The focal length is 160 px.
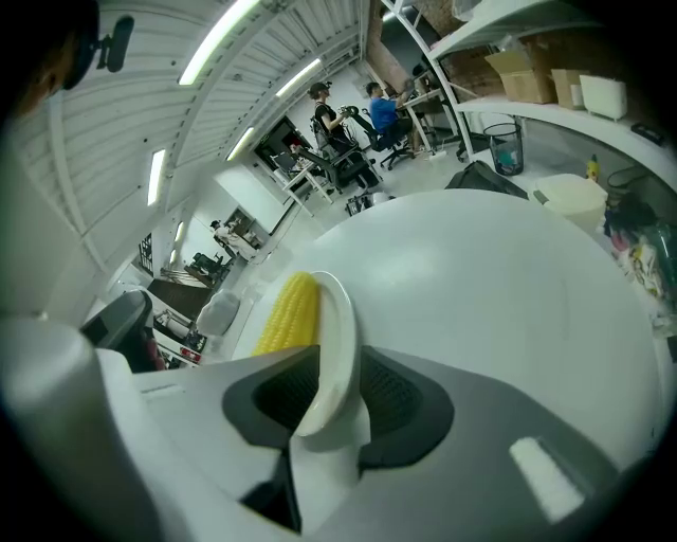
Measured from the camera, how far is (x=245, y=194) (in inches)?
146.25

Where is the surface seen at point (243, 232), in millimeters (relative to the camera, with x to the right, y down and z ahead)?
(-2539, -964, 3735)

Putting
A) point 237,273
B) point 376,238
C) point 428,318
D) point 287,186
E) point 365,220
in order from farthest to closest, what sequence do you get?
point 237,273 → point 287,186 → point 365,220 → point 376,238 → point 428,318

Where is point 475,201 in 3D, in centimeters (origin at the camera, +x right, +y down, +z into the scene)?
(13.6, -6.9, 12.9)

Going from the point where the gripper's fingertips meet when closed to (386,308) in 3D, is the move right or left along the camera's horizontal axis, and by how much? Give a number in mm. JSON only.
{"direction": "right", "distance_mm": 46}

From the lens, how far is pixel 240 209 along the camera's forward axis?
361.2cm

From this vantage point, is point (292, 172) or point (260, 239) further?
point (260, 239)

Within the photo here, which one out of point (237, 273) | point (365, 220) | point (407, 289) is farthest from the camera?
point (237, 273)

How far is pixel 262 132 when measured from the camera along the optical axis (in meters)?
3.522

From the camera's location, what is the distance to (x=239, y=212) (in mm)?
3659

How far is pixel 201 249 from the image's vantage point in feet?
13.159

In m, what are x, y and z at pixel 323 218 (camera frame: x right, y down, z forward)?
(-0.285, -0.775, 2.370)

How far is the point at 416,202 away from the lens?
7.35 inches

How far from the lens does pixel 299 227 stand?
2.887 metres

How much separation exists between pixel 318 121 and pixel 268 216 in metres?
3.244

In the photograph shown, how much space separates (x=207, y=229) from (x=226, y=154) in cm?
213.3

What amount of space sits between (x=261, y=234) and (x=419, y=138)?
399.9 centimetres

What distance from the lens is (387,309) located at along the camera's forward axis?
13.3 cm

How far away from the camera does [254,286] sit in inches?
100.20

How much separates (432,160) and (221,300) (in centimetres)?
342.3

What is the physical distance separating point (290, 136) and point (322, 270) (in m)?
5.857

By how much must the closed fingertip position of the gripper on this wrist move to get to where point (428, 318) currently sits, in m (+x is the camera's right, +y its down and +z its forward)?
(0.071, -0.017, 0.000)

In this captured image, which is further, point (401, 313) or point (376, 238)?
point (376, 238)

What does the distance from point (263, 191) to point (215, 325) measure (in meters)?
3.847

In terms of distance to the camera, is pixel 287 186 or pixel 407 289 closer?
pixel 407 289

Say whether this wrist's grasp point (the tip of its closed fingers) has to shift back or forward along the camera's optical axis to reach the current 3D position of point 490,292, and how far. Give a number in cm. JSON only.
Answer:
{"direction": "back", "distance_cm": 2.1}

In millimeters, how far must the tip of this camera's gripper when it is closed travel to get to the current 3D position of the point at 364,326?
42
